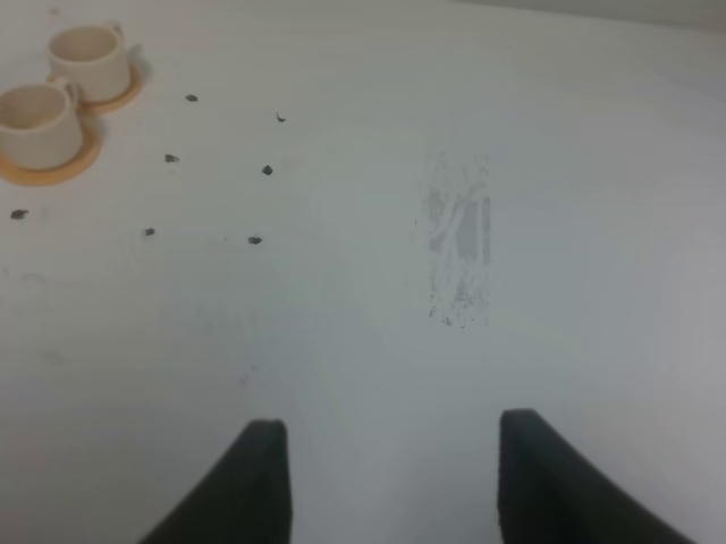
**Question:** If you measured from the camera, would point (x=364, y=117) or point (x=667, y=408) be closer?
**Answer:** point (x=667, y=408)

**Question:** If you measured from the camera, would point (x=196, y=367) or point (x=563, y=94) be closer?
**Answer:** point (x=196, y=367)

**Question:** If you measured from the camera, would point (x=435, y=146) or point (x=304, y=453) be closer?
**Answer:** point (x=304, y=453)

**Question:** Distance of point (x=498, y=88) from the lens?
**Answer:** 0.573 metres

**Question:** Q: distance between point (x=364, y=117) and point (x=196, y=367)?
**Answer:** 0.248 metres

